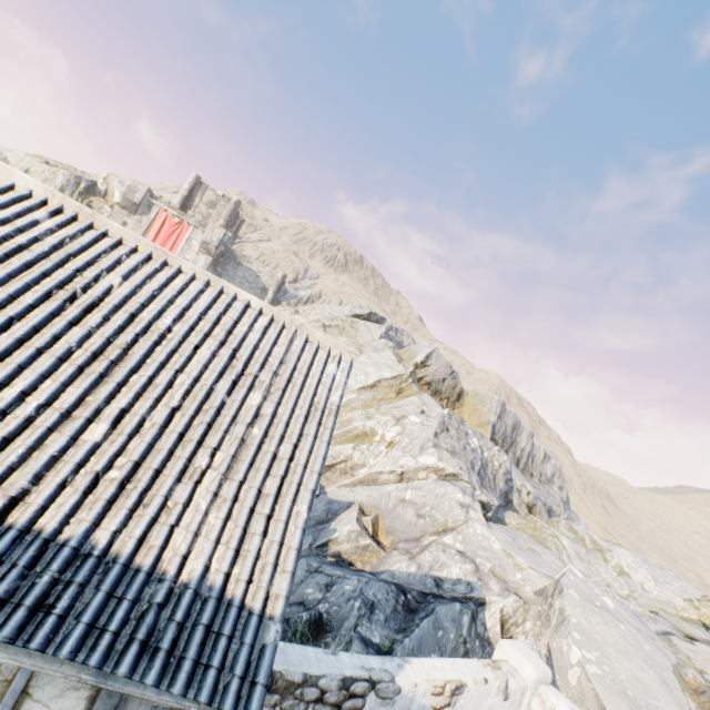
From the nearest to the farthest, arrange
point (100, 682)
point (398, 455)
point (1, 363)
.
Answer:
point (100, 682) → point (1, 363) → point (398, 455)

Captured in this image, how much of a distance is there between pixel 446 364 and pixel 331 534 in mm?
18868

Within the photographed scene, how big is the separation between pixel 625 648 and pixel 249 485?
31.7 ft

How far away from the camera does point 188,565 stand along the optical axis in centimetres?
294

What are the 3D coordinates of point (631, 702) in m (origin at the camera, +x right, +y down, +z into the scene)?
(5.24, 6.58, 6.71)

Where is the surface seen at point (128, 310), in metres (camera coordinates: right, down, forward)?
(-2.55, -0.51, 3.99)

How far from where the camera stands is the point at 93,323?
3.71 metres

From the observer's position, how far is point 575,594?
8867mm

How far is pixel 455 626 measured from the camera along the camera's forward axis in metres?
8.55

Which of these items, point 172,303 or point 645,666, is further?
point 645,666

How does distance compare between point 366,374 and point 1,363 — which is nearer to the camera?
point 1,363

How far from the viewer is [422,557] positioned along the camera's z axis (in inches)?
413

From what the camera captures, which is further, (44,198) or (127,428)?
(44,198)

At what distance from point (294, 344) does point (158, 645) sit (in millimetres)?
3309

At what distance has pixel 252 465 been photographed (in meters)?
3.70

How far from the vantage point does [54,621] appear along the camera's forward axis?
2.36 metres

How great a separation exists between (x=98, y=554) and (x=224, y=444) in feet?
4.27

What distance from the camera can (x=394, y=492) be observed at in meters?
14.1

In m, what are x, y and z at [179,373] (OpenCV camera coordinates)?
(-1.91, 0.20, 3.86)

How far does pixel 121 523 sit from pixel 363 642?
21.1ft

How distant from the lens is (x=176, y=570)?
2.85 meters

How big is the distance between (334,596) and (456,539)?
179 inches

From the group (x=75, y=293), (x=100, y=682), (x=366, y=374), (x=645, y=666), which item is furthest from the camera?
(x=366, y=374)
